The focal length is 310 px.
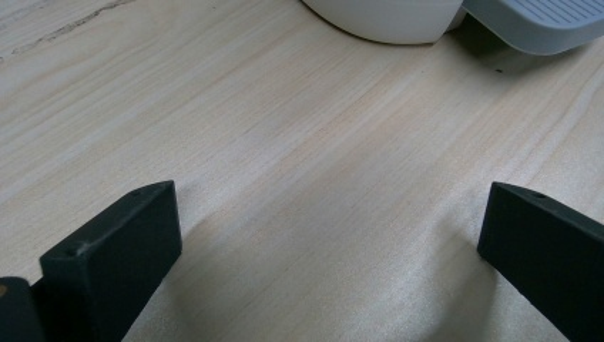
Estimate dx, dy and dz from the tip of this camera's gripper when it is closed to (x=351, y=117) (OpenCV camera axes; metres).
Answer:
(0.009, -0.028, 0.007)

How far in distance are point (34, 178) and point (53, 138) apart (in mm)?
17

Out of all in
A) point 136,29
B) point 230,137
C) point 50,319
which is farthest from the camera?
point 136,29

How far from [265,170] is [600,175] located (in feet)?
0.392

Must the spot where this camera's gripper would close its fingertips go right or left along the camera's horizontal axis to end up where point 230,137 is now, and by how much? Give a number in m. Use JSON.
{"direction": "left", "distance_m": 0.037}

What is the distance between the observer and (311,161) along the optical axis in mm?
112

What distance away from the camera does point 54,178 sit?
10.9 cm

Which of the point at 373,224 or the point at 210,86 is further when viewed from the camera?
the point at 210,86

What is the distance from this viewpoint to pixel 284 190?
4.21 inches

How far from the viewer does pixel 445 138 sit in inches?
4.57

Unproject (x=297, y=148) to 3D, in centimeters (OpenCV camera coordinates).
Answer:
(-0.2, -0.8, 11.4)

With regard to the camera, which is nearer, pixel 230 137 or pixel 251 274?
pixel 251 274

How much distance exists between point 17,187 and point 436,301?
14.4 centimetres

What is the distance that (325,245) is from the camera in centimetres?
9.8

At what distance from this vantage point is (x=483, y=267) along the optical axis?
95 mm

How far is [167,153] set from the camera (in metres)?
0.113

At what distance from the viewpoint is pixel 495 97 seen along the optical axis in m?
0.125

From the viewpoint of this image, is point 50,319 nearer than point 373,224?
Yes

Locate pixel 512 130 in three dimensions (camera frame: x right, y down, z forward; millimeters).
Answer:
(81, -16, 118)

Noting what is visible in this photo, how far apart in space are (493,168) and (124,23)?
171mm

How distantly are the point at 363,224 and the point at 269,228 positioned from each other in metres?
0.031

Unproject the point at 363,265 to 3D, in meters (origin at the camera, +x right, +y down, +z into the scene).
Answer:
(0.019, 0.029, 0.096)

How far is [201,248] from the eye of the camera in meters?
0.098

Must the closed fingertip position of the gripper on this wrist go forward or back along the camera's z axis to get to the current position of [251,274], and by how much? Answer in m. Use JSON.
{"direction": "back", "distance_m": 0.019}

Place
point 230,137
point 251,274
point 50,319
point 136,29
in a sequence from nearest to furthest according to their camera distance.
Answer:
point 50,319 < point 251,274 < point 230,137 < point 136,29

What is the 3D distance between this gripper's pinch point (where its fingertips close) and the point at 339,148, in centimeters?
1.6

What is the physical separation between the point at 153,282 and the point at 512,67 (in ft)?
0.512
